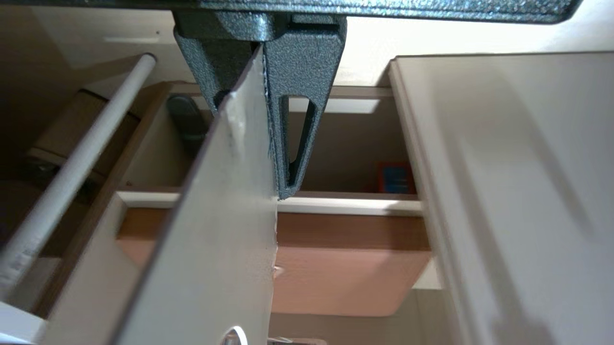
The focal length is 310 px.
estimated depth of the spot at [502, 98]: 71.2 cm
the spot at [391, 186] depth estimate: 99.2 cm
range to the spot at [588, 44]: 79.7 cm
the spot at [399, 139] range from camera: 98.7 cm
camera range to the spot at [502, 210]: 52.3 cm
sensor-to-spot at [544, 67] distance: 78.0 cm
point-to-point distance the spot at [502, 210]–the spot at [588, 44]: 62.5 cm
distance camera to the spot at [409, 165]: 104.3 cm
